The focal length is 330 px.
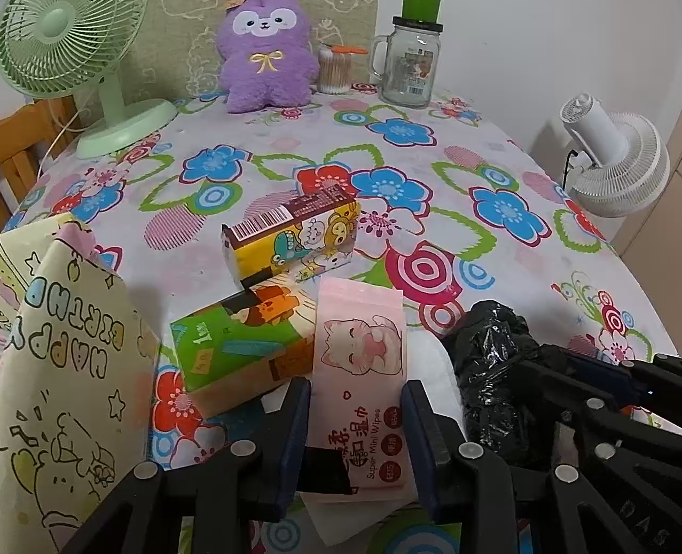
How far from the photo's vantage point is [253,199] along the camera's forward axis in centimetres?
26.0

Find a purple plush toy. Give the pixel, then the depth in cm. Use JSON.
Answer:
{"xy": [267, 52], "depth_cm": 36.0}

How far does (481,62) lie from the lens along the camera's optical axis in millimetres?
518

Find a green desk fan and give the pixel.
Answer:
(72,46)

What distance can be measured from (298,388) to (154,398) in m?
0.095

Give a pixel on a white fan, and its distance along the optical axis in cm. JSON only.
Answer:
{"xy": [612, 157], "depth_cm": 49.4}

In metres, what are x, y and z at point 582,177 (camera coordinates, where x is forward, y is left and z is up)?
(0.570, -0.539, 0.239)

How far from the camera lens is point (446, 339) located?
172 millimetres

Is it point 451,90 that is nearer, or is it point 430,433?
point 430,433

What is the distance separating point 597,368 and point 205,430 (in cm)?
18.9

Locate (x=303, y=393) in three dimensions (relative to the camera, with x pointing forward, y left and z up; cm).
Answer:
(10.7, 1.3, -4.0)

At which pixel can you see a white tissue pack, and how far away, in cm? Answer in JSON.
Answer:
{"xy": [430, 371], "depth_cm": 14.2}

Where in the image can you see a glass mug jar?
[410,62]

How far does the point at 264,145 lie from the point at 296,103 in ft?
0.421

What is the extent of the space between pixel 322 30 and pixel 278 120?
238 millimetres

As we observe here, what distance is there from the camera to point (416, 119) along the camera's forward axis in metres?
0.407

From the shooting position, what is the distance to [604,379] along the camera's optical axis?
0.108 meters

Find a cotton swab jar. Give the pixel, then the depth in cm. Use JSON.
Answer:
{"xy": [333, 71], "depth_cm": 43.6}

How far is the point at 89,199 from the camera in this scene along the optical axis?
27.1 cm

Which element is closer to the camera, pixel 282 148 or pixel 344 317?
pixel 344 317

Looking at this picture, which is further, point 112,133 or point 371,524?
point 112,133

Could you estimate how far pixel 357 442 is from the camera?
0.359ft

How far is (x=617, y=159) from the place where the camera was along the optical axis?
1.604 ft
